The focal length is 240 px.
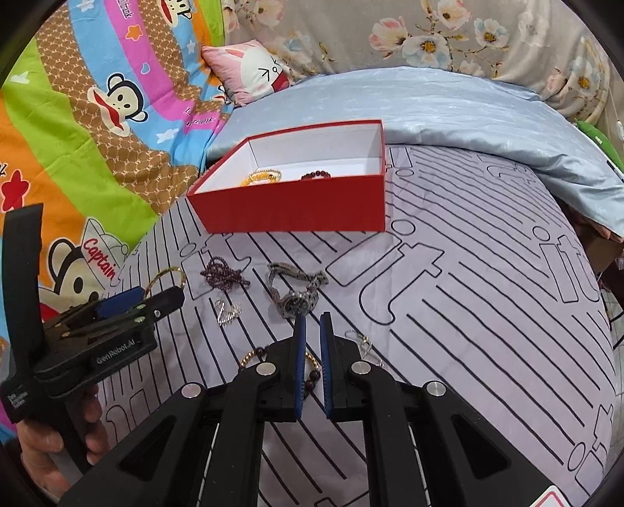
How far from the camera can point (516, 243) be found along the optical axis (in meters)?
0.185

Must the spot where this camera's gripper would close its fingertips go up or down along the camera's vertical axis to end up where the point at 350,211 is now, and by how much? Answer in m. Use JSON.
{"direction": "up", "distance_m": 0.085}

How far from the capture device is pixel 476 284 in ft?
0.566

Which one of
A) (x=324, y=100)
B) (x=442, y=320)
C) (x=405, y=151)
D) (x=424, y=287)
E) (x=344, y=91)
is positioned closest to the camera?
(x=442, y=320)

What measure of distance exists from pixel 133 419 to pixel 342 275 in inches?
9.97

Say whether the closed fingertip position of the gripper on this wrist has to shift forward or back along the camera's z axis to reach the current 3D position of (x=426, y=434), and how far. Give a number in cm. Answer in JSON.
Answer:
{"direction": "back", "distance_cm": 7.8}

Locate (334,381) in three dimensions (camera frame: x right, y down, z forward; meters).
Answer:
(0.007, 0.039, 0.072)

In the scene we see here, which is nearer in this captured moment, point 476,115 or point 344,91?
point 476,115

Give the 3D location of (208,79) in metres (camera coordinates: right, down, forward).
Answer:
(-0.410, -0.713, 0.677)

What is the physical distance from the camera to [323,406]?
0.144 m

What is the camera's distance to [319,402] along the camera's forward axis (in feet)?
0.483

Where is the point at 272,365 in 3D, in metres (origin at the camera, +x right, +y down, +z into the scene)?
(-0.014, 0.035, 0.076)

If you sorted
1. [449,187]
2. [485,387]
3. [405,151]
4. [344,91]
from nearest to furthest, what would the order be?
[485,387]
[449,187]
[405,151]
[344,91]

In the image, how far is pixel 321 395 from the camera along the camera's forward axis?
0.493ft

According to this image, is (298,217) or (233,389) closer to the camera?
(233,389)

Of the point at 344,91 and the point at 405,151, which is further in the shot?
the point at 344,91

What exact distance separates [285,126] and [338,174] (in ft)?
0.711

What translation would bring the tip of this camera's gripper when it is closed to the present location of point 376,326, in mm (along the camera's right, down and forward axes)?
(47, 12, 47)

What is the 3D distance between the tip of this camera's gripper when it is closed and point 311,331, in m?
0.060

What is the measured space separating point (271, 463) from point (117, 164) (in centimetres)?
56.0

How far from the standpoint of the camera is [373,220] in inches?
9.02

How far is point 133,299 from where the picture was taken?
18.0 cm

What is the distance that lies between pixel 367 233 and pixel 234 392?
207mm

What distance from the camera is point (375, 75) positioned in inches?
29.84

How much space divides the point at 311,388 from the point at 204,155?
1.763 feet

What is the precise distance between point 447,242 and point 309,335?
157mm

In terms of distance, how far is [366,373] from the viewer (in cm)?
7.2
